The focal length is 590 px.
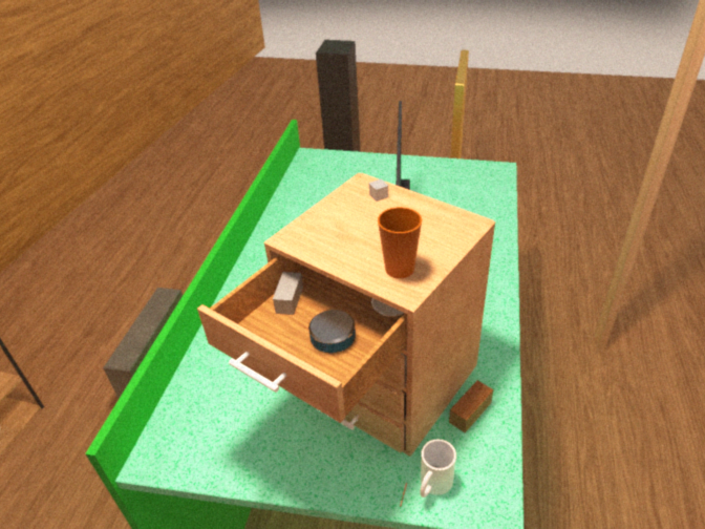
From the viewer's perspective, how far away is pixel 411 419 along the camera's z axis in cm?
119.0

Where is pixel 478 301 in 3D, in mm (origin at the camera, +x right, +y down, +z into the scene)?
(280, 83, 1278)

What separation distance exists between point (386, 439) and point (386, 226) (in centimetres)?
50.4

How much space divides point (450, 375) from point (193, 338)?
70.0 centimetres

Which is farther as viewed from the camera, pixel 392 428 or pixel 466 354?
pixel 466 354

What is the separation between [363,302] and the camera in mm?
1166

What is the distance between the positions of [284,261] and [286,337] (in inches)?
6.48

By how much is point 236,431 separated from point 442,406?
47.3 centimetres

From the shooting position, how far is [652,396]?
2.44 metres

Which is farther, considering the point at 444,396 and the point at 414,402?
the point at 444,396

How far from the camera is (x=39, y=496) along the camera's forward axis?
227.9 centimetres

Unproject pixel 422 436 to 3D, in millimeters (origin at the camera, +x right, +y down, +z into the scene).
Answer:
(155, 381, 1293)

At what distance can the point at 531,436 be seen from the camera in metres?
2.33

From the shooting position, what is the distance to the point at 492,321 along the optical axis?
1.57 m

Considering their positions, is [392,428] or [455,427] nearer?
[392,428]

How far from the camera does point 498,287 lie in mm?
1675

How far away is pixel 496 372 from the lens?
4.721 ft
